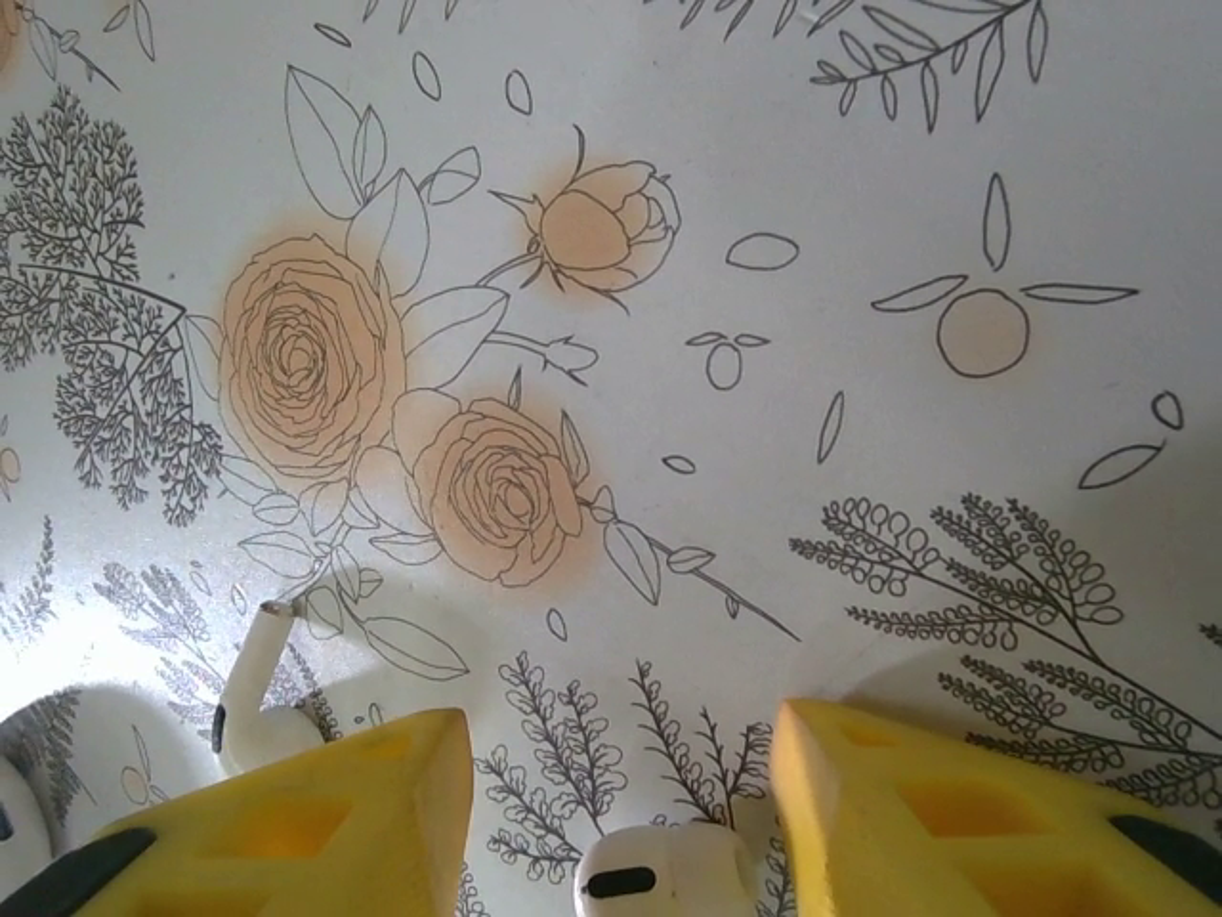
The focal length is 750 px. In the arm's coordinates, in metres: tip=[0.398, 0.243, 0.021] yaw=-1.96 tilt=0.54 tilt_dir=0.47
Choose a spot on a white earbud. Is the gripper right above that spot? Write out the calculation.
White earbud: at (665, 875)
Where the gripper would land: (651, 714)
Offset right in the image ~ 0.005 m
Offset up in the image ~ -0.017 m
Image right, in the arm's axes = (cos(yaw), sin(yaw)) = (cos(-1.96), sin(-1.96)) = (-0.379, -0.925)
Image up, in the arm's axes = (-sin(yaw), cos(yaw)) = (0.925, -0.379)
Move = offset right * image right + offset up * image up = 0.005 * (-0.379, -0.925) + (-0.017) * (0.925, -0.379) = (-0.018, 0.002) m
Goal = tip + move = (0.398, 0.243) + (-0.018, 0.002) = (0.380, 0.245) m
Length of the move = sqrt((-0.018)**2 + 0.002**2) = 0.018 m
Lined up (within 0.02 m)? 0.018 < 0.02, so yes
